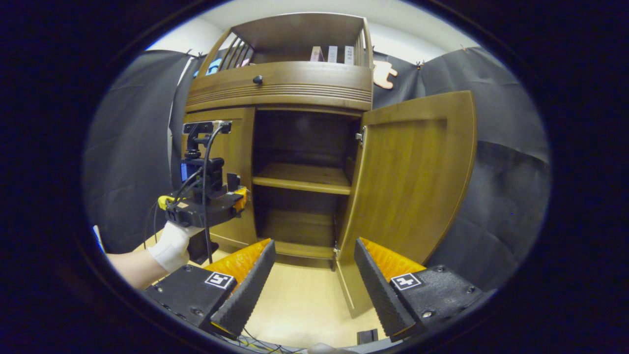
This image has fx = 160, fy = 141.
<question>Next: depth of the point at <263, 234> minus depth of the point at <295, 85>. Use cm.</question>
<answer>22.0 centimetres.</answer>
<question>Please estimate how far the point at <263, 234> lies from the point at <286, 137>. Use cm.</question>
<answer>42.7 centimetres.</answer>
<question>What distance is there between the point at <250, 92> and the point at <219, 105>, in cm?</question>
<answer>8.9 centimetres.</answer>
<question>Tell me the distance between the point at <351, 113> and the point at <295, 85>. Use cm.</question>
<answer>14.2 centimetres.</answer>
